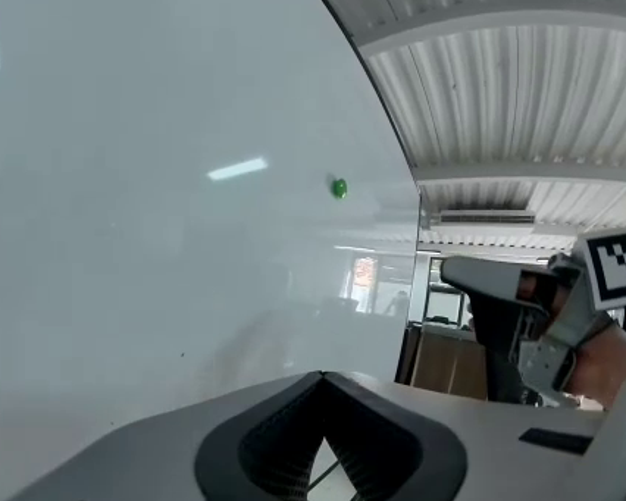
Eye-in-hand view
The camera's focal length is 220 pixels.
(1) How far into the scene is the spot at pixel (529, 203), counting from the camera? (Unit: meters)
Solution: 2.350 meters.
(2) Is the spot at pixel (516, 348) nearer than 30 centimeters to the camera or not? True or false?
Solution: True.
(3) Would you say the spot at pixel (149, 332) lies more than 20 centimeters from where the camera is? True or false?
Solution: False.
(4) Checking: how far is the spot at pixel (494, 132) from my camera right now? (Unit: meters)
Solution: 1.599 meters.
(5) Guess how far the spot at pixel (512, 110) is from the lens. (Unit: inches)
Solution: 51.5 inches.
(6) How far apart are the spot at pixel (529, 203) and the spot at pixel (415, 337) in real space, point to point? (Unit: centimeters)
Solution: 265.1 centimeters.
